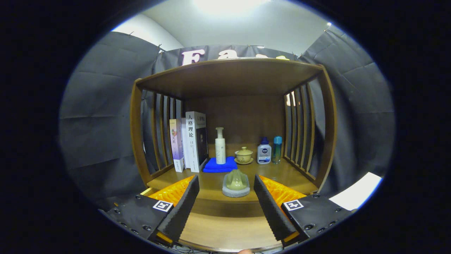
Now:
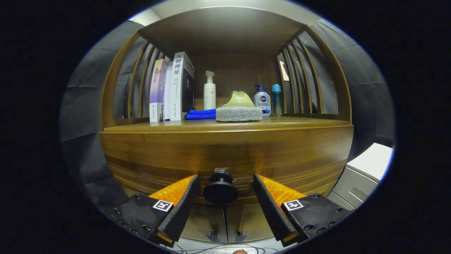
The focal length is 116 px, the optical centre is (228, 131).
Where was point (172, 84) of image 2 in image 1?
[189, 146]
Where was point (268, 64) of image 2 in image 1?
[275, 103]
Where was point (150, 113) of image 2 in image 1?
[175, 166]
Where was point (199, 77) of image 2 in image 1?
[210, 123]
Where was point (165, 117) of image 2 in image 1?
[186, 167]
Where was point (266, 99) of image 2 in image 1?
[267, 151]
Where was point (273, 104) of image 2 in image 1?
[273, 154]
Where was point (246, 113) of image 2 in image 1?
[238, 194]
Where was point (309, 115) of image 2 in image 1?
[299, 169]
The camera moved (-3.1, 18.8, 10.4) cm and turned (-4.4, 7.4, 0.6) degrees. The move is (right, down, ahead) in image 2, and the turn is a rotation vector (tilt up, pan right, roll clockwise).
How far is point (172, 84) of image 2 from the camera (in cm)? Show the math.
In image 1: (189, 146)
Lens distortion: too large to triangulate
Estimated depth ≈ 28.5 cm
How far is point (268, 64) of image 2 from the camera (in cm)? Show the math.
In image 1: (275, 103)
Lens distortion: too large to triangulate
Estimated depth ≈ 44.2 cm
